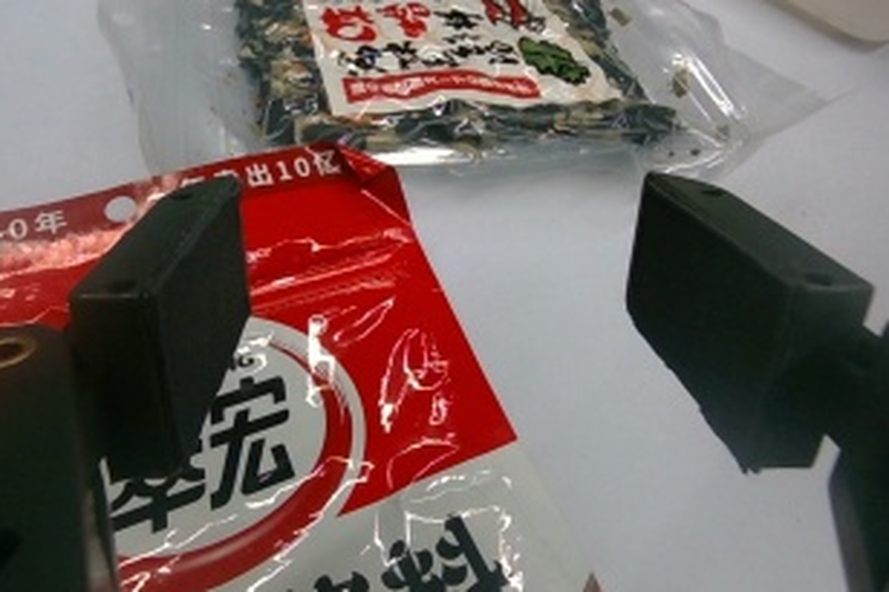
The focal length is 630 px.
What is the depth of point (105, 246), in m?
0.160
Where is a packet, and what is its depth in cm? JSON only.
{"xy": [419, 53], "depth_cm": 25.4}
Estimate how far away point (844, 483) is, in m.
0.069
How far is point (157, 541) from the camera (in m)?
0.136
